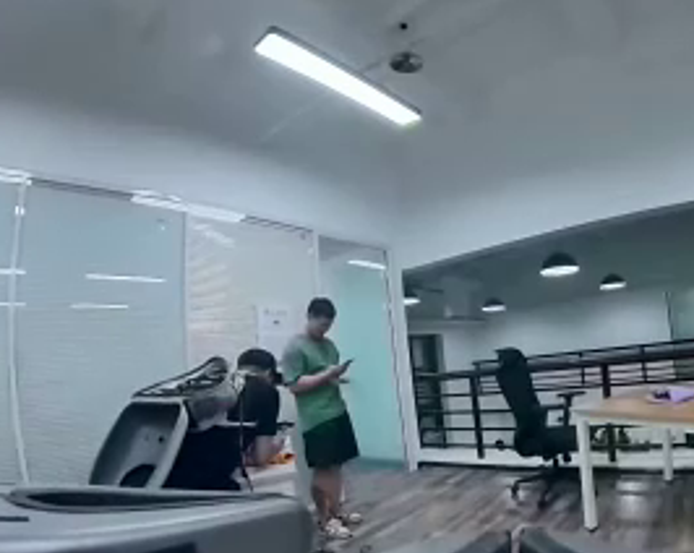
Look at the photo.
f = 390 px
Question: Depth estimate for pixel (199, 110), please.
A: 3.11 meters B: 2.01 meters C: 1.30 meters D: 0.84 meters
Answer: A

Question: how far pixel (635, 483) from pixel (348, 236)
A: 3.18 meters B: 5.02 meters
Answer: A

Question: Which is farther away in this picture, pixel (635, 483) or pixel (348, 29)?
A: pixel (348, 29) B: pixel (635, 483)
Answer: A

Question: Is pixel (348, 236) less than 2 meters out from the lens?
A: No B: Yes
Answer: A

